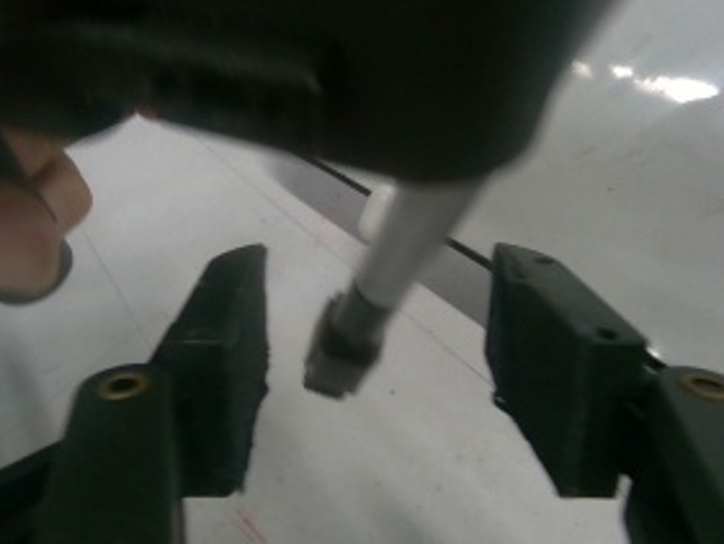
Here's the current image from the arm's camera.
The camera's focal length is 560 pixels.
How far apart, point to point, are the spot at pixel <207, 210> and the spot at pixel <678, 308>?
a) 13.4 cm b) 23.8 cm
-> b
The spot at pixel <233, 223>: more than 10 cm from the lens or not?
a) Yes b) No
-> a
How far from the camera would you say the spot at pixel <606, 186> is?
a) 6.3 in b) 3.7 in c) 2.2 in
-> a
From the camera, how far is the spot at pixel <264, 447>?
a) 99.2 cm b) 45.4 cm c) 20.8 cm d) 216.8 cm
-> c
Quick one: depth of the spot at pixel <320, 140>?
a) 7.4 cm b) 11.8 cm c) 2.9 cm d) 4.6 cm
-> d
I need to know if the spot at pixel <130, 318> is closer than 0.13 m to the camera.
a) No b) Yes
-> a
